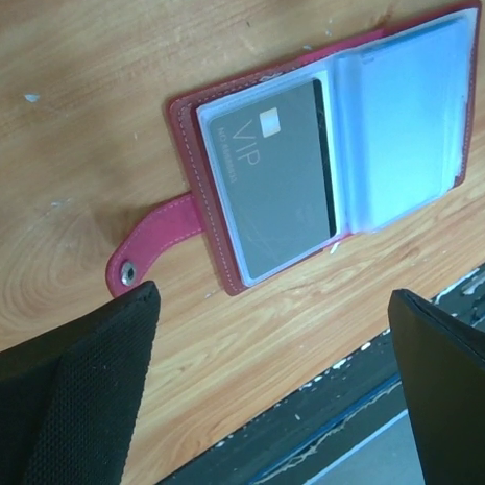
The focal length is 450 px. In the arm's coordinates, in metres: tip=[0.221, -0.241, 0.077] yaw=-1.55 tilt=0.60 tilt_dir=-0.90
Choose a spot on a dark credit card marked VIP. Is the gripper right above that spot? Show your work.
Dark credit card marked VIP: at (276, 177)
Going straight down, the gripper lands at: (207, 217)
Offset right in the picture: about 0.032 m
Offset up in the picture: about 0.013 m
Picture right, in the arm's axes = (cos(yaw), sin(yaw)) = (cos(-1.55), sin(-1.55)) = (0.021, -1.000)
Picture up, in the arm's axes = (-sin(yaw), cos(yaw)) = (1.000, 0.021)
Move = offset right * picture right + offset up * picture up = 0.032 * (0.021, -1.000) + 0.013 * (1.000, 0.021) = (0.014, -0.032) m
Target = tip + move = (0.221, -0.241) + (0.014, -0.032) = (0.235, -0.273) m
Distance to move = sqrt(0.014^2 + (-0.032)^2) = 0.035 m
Lined up (within 0.02 m)? 0.035 >= 0.02, so no
